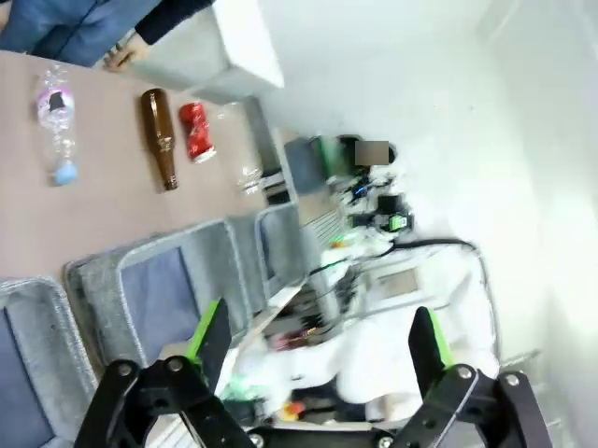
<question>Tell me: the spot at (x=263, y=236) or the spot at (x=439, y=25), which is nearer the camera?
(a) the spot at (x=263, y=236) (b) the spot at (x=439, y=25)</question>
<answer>(a)</answer>
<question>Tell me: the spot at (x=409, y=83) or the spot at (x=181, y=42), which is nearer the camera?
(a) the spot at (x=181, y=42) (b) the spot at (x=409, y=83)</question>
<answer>(a)</answer>
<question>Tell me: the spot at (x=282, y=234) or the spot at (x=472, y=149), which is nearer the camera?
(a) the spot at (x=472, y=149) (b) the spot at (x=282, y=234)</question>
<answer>(b)</answer>
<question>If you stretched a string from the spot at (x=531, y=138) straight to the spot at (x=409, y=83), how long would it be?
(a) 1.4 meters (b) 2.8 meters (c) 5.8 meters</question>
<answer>(a)</answer>
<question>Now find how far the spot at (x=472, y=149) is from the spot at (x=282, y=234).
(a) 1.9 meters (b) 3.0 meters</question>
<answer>(b)</answer>
